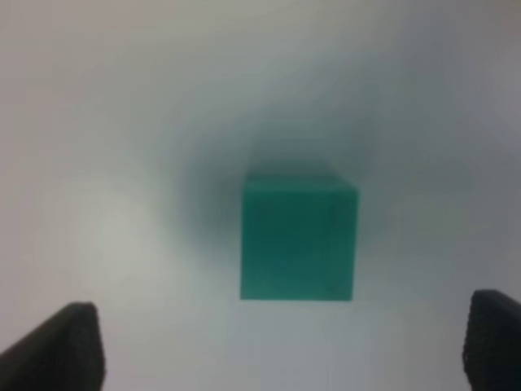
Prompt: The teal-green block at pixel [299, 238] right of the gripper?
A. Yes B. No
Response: A

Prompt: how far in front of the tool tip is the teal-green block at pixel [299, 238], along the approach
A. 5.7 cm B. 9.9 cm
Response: A

